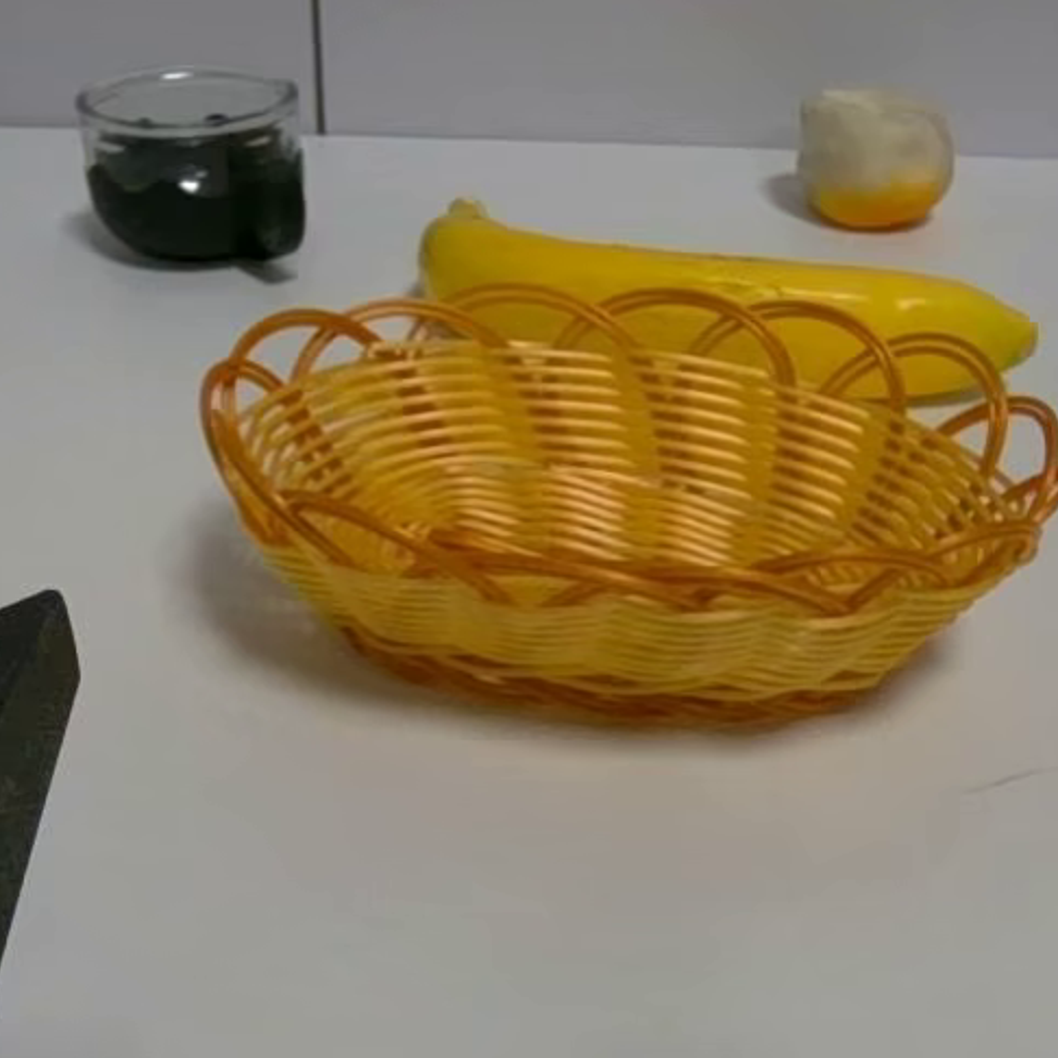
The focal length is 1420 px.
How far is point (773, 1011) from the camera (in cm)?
24.4
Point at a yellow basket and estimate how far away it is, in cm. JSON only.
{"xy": [680, 499], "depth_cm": 34.2}
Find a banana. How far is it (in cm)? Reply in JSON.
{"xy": [477, 249], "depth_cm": 44.3}
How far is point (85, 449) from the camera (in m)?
0.40
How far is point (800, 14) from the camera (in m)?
0.57
